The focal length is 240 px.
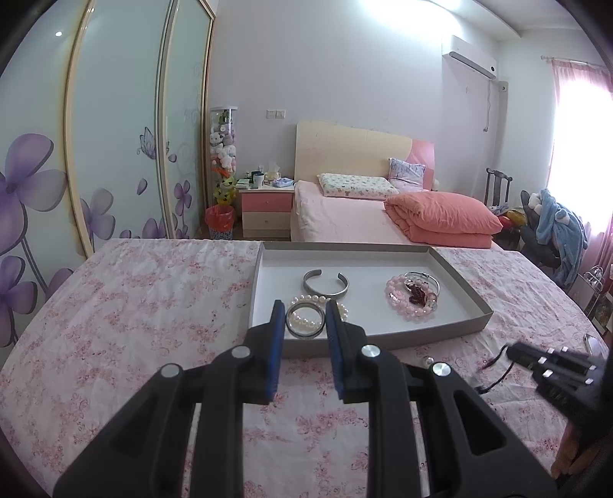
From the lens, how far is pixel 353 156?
209.3 cm

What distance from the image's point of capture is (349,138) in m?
2.020

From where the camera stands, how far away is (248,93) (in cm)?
178.3

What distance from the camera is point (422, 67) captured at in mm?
1715

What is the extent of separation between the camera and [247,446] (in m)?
0.140

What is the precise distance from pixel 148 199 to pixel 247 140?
1.192 m

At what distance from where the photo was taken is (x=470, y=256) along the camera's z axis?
473 mm

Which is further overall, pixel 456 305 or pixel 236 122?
pixel 236 122

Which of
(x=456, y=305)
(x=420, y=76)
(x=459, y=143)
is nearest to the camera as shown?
(x=456, y=305)

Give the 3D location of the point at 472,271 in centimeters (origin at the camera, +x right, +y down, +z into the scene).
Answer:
(35.3, 4.6, 40.7)

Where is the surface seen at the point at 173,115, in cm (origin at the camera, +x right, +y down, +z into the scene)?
(-91.5, -93.0, 124.4)

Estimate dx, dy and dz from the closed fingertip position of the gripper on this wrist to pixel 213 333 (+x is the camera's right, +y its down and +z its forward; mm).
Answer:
(-109, 63, 120)

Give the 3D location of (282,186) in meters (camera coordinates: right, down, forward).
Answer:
(-0.199, -0.547, 1.972)

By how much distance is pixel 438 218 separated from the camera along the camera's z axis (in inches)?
44.65

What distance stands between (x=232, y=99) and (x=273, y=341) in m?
2.328

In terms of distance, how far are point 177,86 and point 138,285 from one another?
1.643 metres

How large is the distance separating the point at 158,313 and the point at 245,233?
1.851 m

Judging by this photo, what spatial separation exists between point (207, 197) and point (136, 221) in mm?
1206

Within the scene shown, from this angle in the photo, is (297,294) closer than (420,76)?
Yes

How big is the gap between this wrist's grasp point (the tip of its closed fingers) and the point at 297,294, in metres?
0.196

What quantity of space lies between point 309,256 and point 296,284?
71mm

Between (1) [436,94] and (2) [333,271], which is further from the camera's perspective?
(1) [436,94]

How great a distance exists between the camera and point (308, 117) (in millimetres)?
1957

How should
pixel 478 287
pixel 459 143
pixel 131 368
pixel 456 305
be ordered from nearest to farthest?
1. pixel 131 368
2. pixel 456 305
3. pixel 478 287
4. pixel 459 143

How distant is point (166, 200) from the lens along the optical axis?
4.394 feet

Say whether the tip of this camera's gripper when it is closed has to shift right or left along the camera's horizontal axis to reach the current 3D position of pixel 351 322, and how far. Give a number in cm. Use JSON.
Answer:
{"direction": "right", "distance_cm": 5.8}

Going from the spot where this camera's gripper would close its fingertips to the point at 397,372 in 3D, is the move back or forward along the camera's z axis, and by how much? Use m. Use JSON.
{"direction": "back", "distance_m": 0.068}
